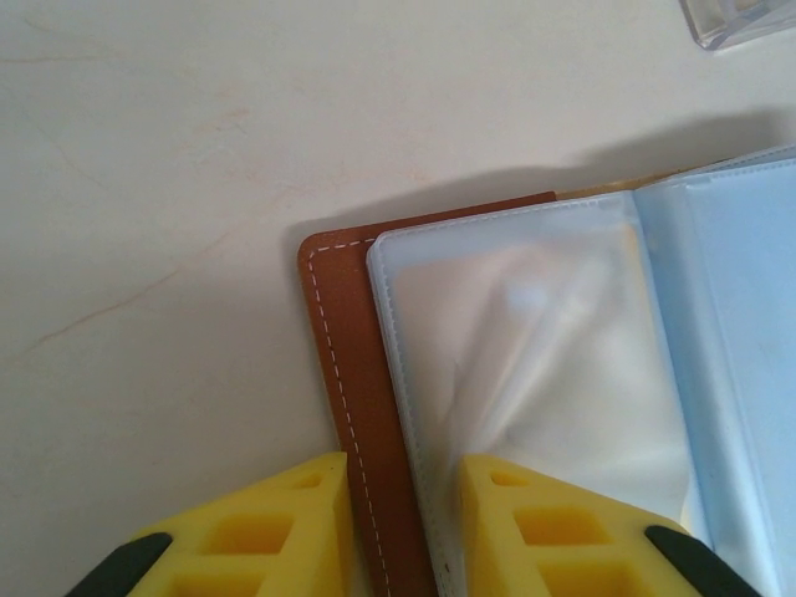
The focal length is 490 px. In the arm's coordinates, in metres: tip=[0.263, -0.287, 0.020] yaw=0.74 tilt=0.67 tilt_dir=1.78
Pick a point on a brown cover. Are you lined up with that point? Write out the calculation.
Brown cover: pixel (332, 268)
Where the gripper would land if it went straight down: (406, 479)
Offset right in the picture ≈ -0.014 m
Offset up in the picture ≈ 0.041 m
Picture right, in the arm's axes = (cos(yaw), sin(yaw)) = (cos(0.74), sin(0.74)) = (0.738, 0.674)
Picture up, in the arm's axes = (-sin(yaw), cos(yaw)) = (-0.674, 0.738)
Move = offset right · picture right + offset up · picture up = -0.014 · (0.738, 0.674) + 0.041 · (-0.674, 0.738) = (-0.038, 0.021) m
Goal = tip + move = (0.263, -0.287) + (-0.038, 0.021) = (0.225, -0.266) m
Length of the move = √((-0.038)² + 0.021²) = 0.043 m
Lined up (within 0.02 m)? 0.043 ≥ 0.02, so no
